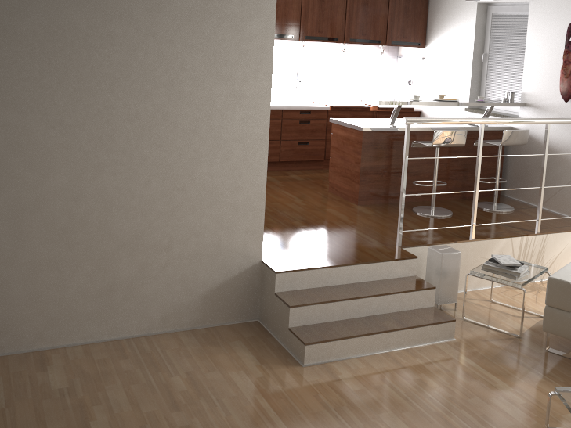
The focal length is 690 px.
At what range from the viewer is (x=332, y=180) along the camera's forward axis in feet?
24.1

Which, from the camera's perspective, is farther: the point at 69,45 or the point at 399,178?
the point at 399,178

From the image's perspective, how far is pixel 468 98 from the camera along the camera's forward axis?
810 centimetres

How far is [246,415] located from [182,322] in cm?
116

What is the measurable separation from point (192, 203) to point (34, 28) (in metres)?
1.54

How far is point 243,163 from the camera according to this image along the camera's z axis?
4.86 meters

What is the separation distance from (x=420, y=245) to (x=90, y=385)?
279cm

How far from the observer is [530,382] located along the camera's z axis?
4541 millimetres

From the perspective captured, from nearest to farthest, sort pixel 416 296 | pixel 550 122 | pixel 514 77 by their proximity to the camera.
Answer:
pixel 416 296 < pixel 550 122 < pixel 514 77

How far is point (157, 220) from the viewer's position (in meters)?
4.70

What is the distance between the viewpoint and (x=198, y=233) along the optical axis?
485 centimetres

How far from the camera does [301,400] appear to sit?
4186 millimetres

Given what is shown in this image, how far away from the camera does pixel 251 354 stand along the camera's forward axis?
4.70 m

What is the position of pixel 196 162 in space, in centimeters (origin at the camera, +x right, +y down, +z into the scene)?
(-61, -36, 471)

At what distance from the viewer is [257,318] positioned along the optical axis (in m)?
5.23

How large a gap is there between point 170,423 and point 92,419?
1.35ft

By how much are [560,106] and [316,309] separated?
3.72 metres

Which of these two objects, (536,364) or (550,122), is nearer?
(536,364)

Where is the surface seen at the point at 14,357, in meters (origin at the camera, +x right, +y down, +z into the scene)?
(-1.69, 0.88, 4.49)

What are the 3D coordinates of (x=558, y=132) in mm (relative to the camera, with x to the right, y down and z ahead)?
(2787, -826, 6923)

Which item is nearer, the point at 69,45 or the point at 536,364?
the point at 69,45

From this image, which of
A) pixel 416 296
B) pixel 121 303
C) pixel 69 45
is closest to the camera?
pixel 69 45

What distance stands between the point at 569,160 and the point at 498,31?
1.84m
